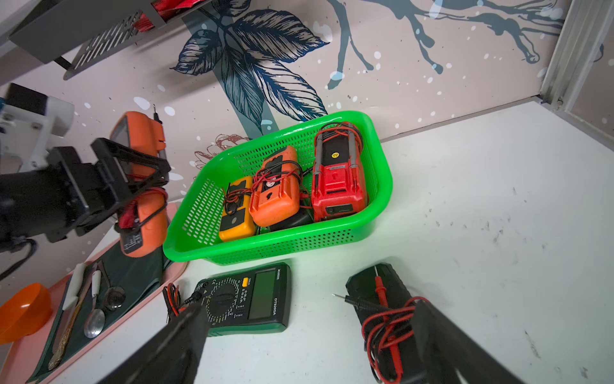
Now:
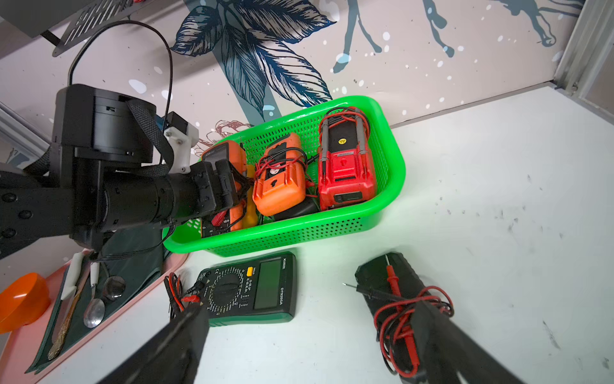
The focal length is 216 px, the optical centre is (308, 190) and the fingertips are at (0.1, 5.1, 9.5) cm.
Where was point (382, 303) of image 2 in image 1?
[369, 313]
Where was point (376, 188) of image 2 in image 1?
[366, 201]
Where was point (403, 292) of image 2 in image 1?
[390, 303]
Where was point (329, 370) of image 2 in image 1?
[319, 379]
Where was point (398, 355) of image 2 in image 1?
[383, 364]
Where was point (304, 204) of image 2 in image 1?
[298, 215]
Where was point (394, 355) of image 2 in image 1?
[379, 365]
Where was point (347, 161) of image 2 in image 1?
[338, 175]
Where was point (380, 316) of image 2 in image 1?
[367, 326]
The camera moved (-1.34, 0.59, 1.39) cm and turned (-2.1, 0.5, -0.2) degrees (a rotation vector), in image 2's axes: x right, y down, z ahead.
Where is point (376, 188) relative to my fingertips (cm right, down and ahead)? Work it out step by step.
Match in image 1: (366, 201)
Lens distortion: small
With the camera's turn undone = (366, 201) rotated by (2.1, -0.5, 0.2) degrees = (364, 193)
Shift in x = 364 - 376 = -12 px
Pixels from centre = 364 - 308 = 56 px
Depth = (focal length * move right - pixels from centre * move ahead) / shift = (216 * (-1.34) - 56 * 1.39) / (-12) = (-289.44 - 77.84) / (-12) = -367.28 / (-12) = 30.6 cm
Right of the camera = (x - centre x) * depth / focal length = (376 - 308) * 30.6 / 216 = 9.6 cm
Down from the camera = (y - centre y) * depth / focal length = (188 - 190) * 30.6 / 216 = -0.3 cm
Offset = (right, down, depth) - fingertips = (9.6, -0.3, 30.6) - (0.1, 5.1, 9.5) = (9.5, -5.4, 21.1) cm
Between the fingers? no
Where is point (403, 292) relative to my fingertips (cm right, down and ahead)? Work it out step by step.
Match in image 1: (390, 303)
Lens distortion: small
With the camera's turn undone = (390, 303) rotated by (2.1, -0.5, 0.2) degrees = (386, 293)
Shift in x = 386 - 403 = -17 px
Pixels from centre = 386 - 308 = 78 px
Depth = (focal length * move right - pixels from centre * move ahead) / shift = (216 * (-1.34) - 78 * 1.39) / (-17) = (-289.44 - 108.42) / (-17) = -397.86 / (-17) = 23.4 cm
Right of the camera ~ 10.3 cm
Down from the camera ~ 10.4 cm
Offset = (right, down, depth) - fingertips = (10.3, 10.4, 23.4) - (0.1, 5.1, 9.5) = (10.2, 5.3, 13.9) cm
Between the fingers? no
